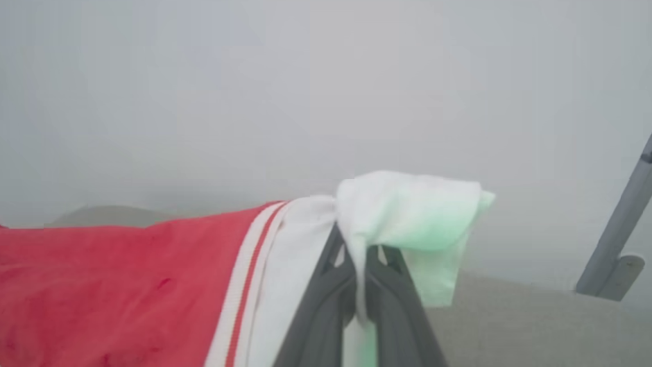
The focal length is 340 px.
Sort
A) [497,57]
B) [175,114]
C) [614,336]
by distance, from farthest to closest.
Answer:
[175,114]
[497,57]
[614,336]

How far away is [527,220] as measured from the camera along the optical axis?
547 mm

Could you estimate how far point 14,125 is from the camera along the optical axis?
69.8cm

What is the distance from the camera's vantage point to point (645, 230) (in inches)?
19.95

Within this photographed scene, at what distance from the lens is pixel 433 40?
0.42 m

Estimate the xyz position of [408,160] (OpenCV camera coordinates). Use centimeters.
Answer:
(13.4, -3.7, 54.8)

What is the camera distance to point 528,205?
0.53 m

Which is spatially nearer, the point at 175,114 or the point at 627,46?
the point at 627,46

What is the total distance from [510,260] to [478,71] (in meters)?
0.34

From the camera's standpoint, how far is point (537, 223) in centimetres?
54.3

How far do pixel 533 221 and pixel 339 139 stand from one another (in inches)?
13.76

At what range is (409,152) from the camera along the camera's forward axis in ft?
1.76

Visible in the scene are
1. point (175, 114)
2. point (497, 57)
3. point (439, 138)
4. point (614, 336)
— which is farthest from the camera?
point (175, 114)

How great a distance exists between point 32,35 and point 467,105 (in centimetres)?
75.3

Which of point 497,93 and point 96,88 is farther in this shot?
point 96,88

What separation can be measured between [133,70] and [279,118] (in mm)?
269

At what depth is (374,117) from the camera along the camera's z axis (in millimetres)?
517

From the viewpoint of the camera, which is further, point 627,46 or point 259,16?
point 259,16

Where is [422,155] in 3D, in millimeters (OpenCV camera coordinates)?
(153, -45, 533)

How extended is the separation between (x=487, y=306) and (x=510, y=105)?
26.0 cm

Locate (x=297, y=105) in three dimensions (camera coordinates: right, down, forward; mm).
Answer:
(-45, -126, 548)

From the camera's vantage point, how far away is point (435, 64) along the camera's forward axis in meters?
0.44

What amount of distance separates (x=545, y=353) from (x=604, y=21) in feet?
1.19
